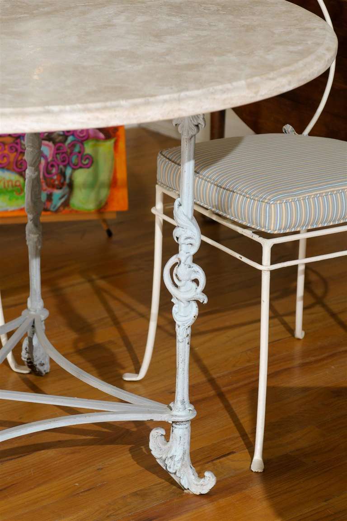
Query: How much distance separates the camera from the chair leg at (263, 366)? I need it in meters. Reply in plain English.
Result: About 2.15 m from the camera.
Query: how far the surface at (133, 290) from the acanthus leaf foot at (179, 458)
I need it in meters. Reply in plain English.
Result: I get 0.93 m.
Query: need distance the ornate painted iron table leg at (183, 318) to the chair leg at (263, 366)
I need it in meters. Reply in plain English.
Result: approx 0.23 m
